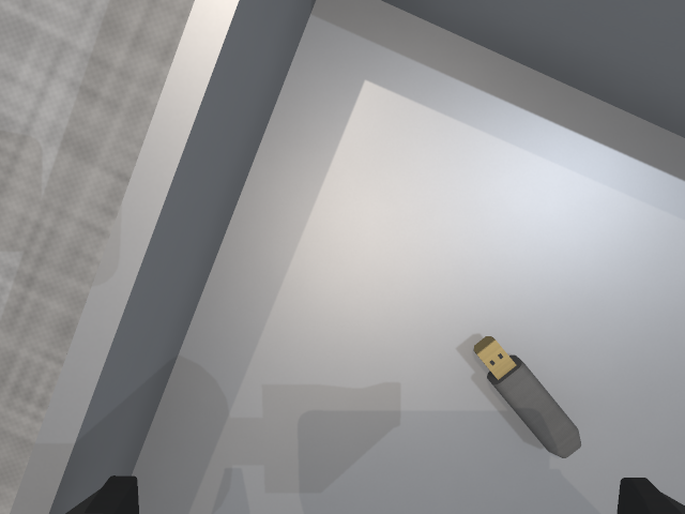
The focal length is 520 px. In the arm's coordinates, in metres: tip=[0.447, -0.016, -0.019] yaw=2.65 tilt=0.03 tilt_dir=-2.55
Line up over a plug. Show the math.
Plug: at (529, 398)
Going straight down, the gripper lands at: (358, 376)
Gap right in the image ≈ 0.057 m
Gap up in the image ≈ -0.002 m
Image right, in the arm's axes = (cos(yaw), sin(yaw)) = (cos(2.65), sin(2.65)) = (-0.882, 0.472)
Image up, in the arm's axes = (-sin(yaw), cos(yaw)) = (-0.472, -0.882)
Move = gap right · image right + gap up · image up = 0.057 · (-0.882, 0.472) + (-0.002) · (-0.472, -0.882) = (-0.049, 0.029) m
Goal = tip + move = (0.447, -0.016) + (-0.049, 0.029) = (0.398, 0.013) m
Length of the move = √((-0.049)² + 0.029²) = 0.057 m
Lined up before the move (within 0.02 m)? 0.057 ≥ 0.02, so no
